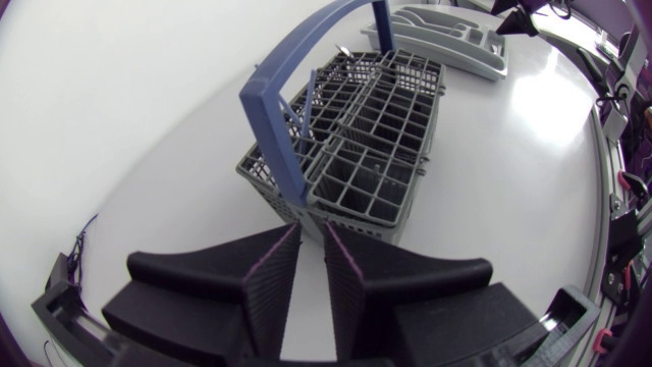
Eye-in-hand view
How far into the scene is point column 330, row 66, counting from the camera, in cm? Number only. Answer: 27.2
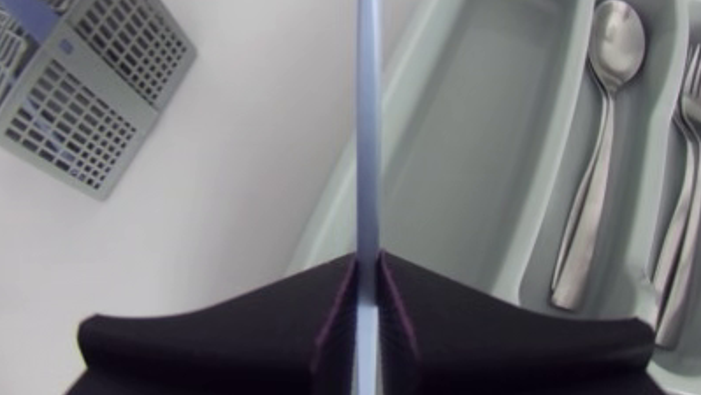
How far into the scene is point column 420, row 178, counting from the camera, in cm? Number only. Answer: 21.8
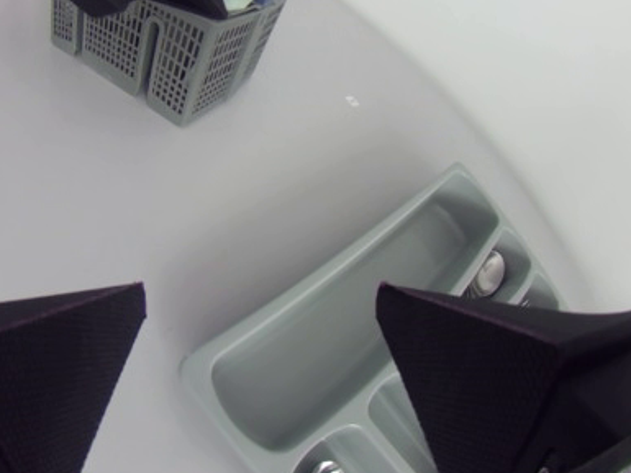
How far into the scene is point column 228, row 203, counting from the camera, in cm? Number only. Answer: 30.5
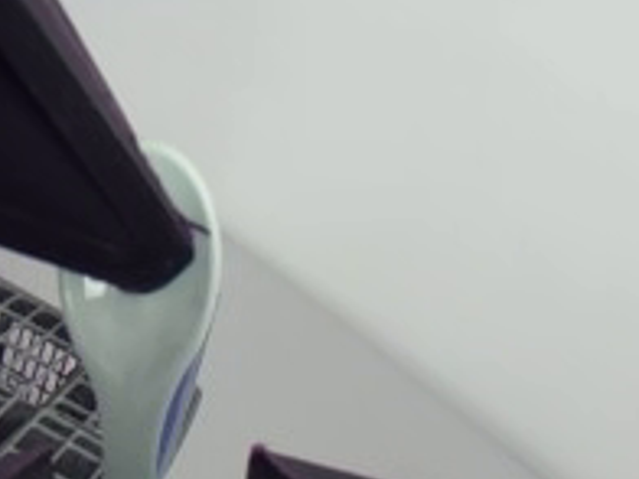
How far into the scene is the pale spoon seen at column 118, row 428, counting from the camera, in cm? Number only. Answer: 12.8
